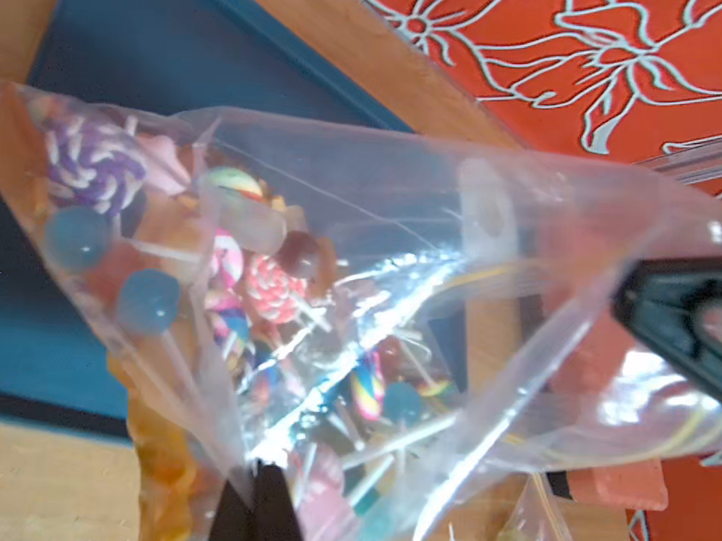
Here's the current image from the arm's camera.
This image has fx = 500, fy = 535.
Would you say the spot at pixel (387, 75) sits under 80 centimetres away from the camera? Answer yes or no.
Yes.
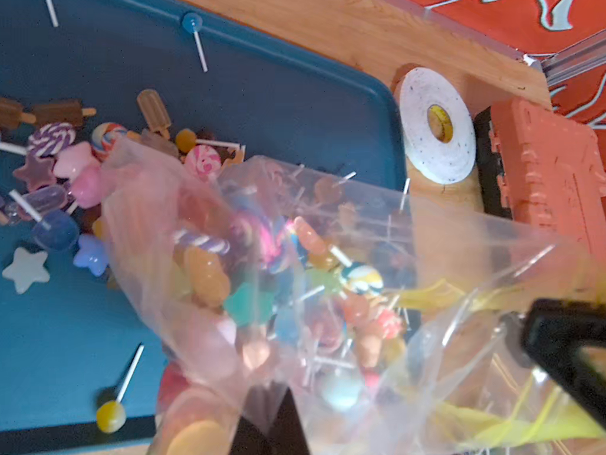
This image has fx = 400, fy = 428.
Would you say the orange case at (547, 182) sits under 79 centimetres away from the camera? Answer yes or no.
Yes.
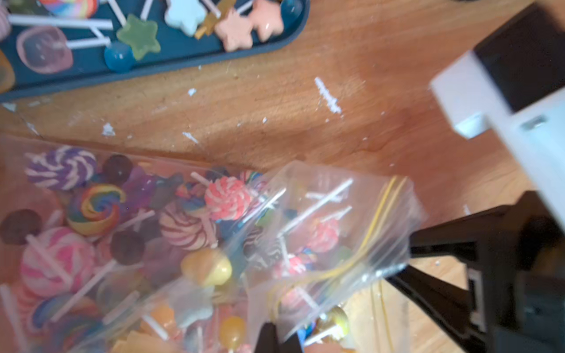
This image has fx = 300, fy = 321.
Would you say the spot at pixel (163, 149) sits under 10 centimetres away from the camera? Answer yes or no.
No.
